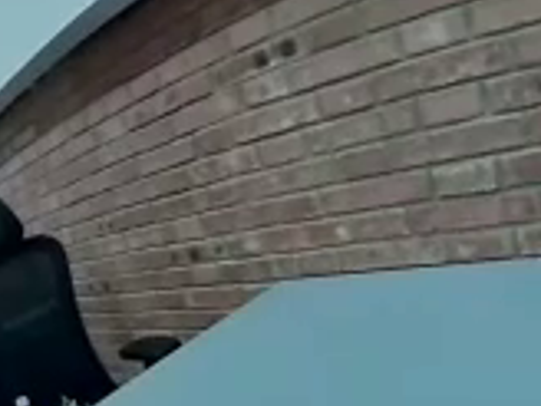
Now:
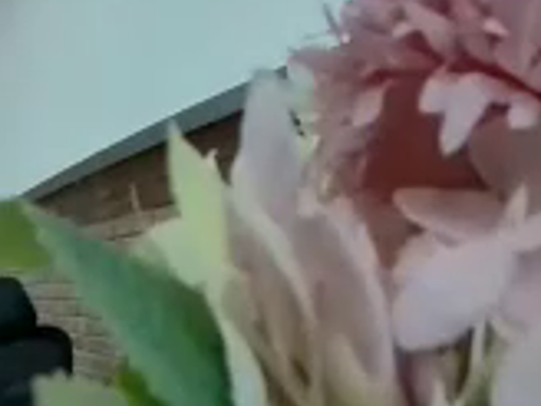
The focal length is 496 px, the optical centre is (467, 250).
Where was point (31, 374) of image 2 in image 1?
[31, 290]
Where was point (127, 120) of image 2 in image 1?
out of view
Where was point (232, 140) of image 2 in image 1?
out of view
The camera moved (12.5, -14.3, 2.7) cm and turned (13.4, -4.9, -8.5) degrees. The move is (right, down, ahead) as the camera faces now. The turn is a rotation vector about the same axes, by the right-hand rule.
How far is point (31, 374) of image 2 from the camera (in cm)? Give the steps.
Same point in image 1: (31, 290)
Lens distortion: too large to triangulate
Depth by eye: about 108.0 cm
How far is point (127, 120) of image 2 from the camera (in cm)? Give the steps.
Same point in image 1: out of view, so can't triangulate
Depth by eye: about 92.2 cm
